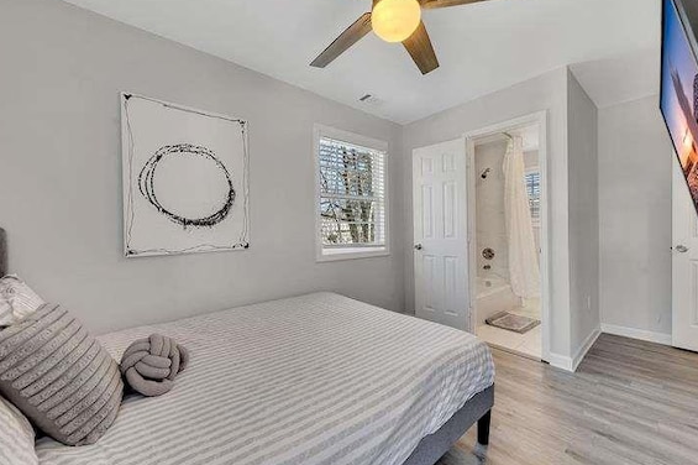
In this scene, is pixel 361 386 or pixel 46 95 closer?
pixel 361 386

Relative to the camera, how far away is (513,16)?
6.08 feet

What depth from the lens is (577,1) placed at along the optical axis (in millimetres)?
1728

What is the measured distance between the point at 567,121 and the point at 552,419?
214 cm

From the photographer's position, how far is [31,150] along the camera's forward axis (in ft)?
5.39

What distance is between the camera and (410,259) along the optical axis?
368 cm

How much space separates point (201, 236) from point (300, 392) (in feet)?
4.94

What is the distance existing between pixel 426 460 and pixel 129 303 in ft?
6.22

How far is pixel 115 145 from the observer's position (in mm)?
1886

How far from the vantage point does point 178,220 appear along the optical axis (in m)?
2.11

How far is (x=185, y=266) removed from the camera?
216cm

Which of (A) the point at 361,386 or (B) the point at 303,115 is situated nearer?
(A) the point at 361,386

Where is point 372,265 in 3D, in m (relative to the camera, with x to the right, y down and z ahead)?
(0.26, 0.36, 3.38)

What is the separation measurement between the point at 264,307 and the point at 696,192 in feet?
7.42

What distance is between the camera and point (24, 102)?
162cm

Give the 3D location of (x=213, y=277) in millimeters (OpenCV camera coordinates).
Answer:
(-1005, 331, 2279)

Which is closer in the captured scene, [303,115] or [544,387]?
[544,387]

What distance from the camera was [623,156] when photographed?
10.1 feet

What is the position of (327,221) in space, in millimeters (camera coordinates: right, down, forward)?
(-215, -114, 3160)

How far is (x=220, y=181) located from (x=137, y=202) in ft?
1.77

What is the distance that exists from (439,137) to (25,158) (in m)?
3.26

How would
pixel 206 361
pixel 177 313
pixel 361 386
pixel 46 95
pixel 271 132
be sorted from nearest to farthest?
pixel 361 386 < pixel 206 361 < pixel 46 95 < pixel 177 313 < pixel 271 132

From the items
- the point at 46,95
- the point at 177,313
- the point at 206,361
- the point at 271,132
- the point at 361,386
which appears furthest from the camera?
the point at 271,132
